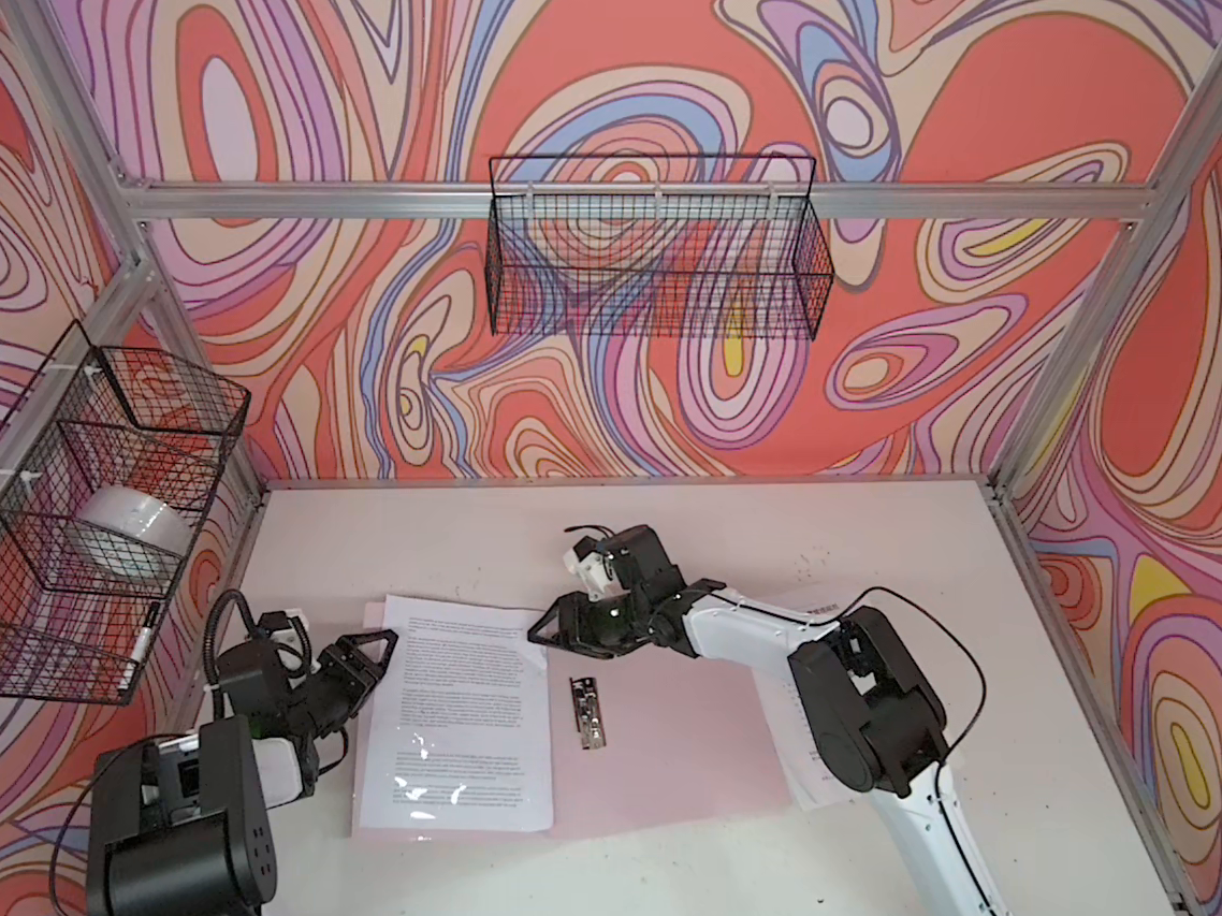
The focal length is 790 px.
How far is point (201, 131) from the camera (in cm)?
87.4
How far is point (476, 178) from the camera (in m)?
0.93
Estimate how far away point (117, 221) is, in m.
0.92
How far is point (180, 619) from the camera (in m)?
0.77
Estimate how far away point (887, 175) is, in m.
0.94
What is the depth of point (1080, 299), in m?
1.05
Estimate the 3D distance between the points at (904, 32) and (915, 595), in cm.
67.3
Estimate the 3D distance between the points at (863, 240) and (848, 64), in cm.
20.6
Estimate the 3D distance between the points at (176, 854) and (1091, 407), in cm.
117.7
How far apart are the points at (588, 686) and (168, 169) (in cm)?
78.2
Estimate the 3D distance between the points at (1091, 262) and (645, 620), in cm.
75.1
